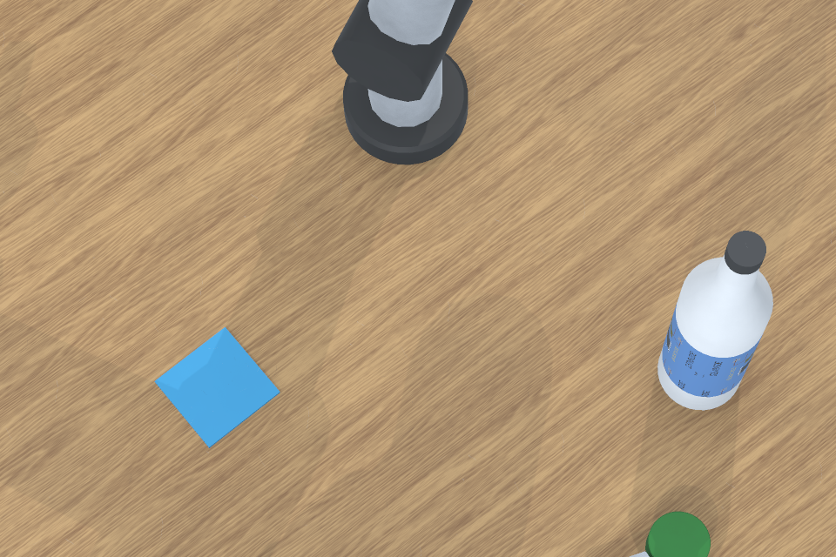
Depth estimate for the bottle @ column 717, row 325, please. (in metres) Just the number. Answer: 1.59
The surface at column 165, row 410 is how far from the camera, in metres? Just the number. Answer: 1.78
Find out if the tile @ column 217, row 387 is farther than 3.9 meters from the camera
Return a boolean. Answer: False
distance camera the surface at column 473, row 336
(in metres) Just the number. Answer: 1.80
Work out how far the surface at column 455, row 53 is from the camera's viewpoint. (in metres) Just the number. Answer: 1.91
Estimate the distance from the camera to the surface at column 338, row 199. (in metres) Just the number. Answer: 1.85
